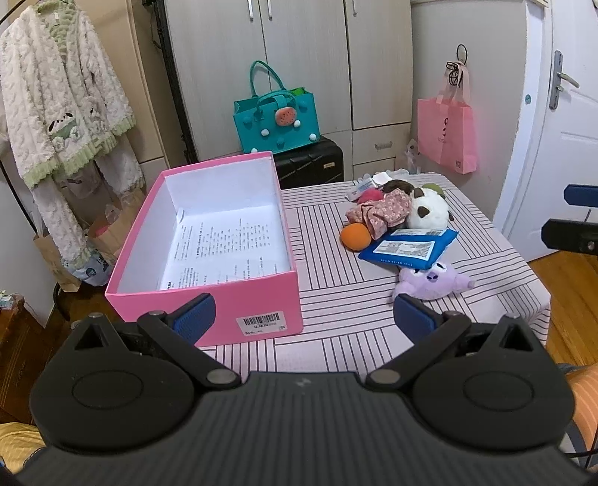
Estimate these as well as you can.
The pink bag at [447, 137] is it farther from camera than the white plush at [426, 211]?
yes
i need the depth for the purple plush at [434, 280]
Measure in cm. Just the number.
31.2
is the orange ball at [355, 236] closer than 70 centimeters to the camera
yes
Is the blue packet at [407, 249] or the pink box at [209, 239] the nearer one?
blue packet
Report the depth value at the striped table at [336, 299]. Measure in cm. Just the number.
35.0
how far away is the teal felt bag at [277, 116] from the camera in this shot
Measure in cm. Just the number.
89.9
Compare the depth of point [307, 226] and the black suitcase at [310, 165]. Which is farther?
black suitcase at [310, 165]
